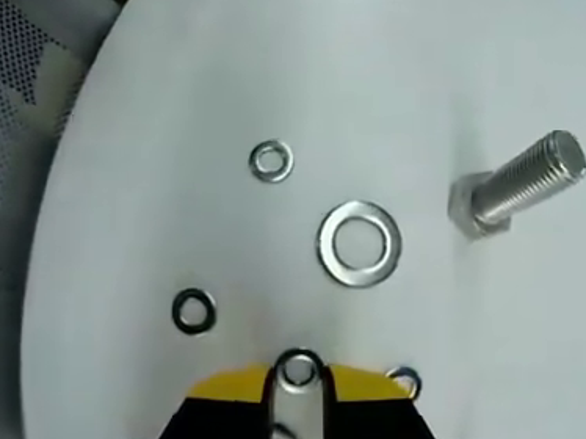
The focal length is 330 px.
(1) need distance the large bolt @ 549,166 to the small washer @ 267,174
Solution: Just about 11.1 centimeters.
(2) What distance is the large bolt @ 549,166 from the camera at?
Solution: Maybe 8.0 centimeters.
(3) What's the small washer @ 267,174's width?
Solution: 1.9 centimeters or so.
